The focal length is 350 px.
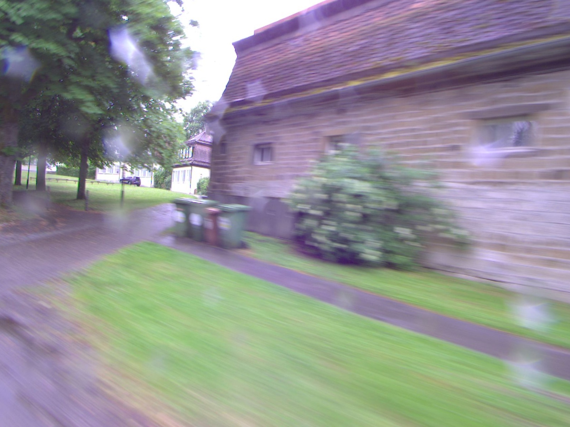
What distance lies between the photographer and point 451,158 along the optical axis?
784cm

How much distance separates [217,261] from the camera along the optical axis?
24.5ft

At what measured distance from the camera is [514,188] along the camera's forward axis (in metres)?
7.00

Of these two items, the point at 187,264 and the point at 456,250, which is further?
the point at 456,250

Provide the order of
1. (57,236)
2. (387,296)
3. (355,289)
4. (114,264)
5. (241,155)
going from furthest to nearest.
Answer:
(241,155) > (57,236) > (114,264) > (355,289) > (387,296)

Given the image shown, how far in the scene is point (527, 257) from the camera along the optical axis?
683 cm

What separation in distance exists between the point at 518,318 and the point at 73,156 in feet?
107

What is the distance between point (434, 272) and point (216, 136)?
9.74m

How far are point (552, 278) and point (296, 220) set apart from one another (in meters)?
5.80

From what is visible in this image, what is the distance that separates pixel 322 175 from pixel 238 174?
506 centimetres

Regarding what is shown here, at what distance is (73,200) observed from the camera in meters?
21.5

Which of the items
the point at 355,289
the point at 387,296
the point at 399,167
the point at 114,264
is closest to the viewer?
the point at 387,296

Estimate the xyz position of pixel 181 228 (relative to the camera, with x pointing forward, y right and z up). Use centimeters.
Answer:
(974, -289, -42)

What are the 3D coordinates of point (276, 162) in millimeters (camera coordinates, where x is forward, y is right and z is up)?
(11618, -262, 1612)

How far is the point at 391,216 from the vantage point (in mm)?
8624

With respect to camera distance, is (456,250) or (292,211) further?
(292,211)

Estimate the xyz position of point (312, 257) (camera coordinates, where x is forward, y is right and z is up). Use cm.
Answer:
(839, 67, -101)

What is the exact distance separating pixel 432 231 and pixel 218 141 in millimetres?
9026

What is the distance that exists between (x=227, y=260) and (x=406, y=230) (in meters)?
4.05

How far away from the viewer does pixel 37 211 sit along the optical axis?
13922 mm

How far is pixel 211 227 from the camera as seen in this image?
8.87 meters

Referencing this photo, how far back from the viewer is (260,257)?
7.94 meters
